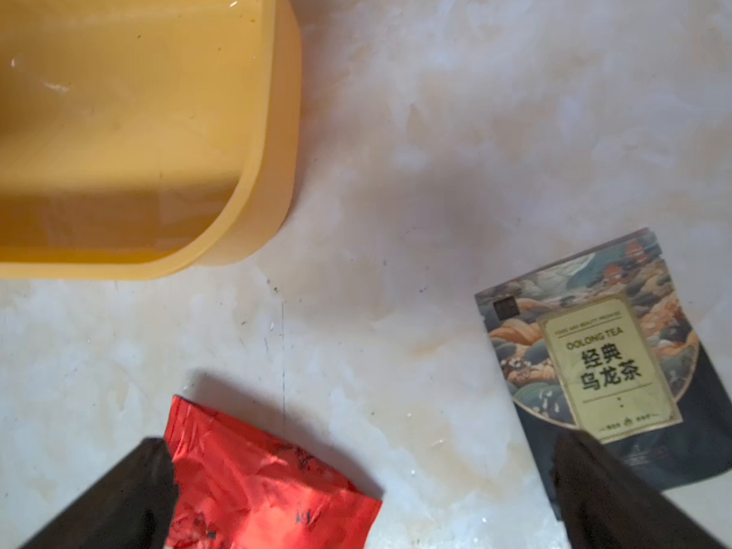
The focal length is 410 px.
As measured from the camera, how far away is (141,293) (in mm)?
223

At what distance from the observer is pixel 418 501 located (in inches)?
7.52

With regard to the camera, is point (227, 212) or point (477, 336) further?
point (477, 336)

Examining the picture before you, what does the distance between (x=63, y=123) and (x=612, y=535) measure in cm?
31.1

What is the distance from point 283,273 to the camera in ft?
0.689

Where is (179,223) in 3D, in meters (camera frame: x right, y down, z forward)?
(-0.102, -0.027, 0.219)

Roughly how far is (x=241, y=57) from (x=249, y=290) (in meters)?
0.122

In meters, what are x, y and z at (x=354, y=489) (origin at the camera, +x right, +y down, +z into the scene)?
(-0.005, 0.090, 0.193)

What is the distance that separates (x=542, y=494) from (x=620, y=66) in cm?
18.5

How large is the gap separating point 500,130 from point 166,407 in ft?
0.705

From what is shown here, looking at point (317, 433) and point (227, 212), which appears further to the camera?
point (317, 433)

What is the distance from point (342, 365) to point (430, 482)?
6.1 centimetres

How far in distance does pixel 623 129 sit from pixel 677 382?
10.6cm

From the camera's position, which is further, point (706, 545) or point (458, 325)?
point (458, 325)

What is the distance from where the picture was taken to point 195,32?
22.6 centimetres

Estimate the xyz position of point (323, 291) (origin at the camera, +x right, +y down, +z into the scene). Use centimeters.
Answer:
(-2.1, 0.7, 20.6)

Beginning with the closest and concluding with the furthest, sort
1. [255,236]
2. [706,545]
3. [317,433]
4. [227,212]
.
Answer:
[706,545] < [227,212] < [255,236] < [317,433]

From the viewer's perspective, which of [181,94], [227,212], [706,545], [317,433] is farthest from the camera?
[181,94]

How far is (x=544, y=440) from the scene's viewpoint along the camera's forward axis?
18.3cm

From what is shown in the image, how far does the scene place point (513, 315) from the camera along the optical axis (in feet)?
0.619

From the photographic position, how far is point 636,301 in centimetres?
18.0

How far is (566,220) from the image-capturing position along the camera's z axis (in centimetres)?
18.8

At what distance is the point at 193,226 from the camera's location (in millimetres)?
217
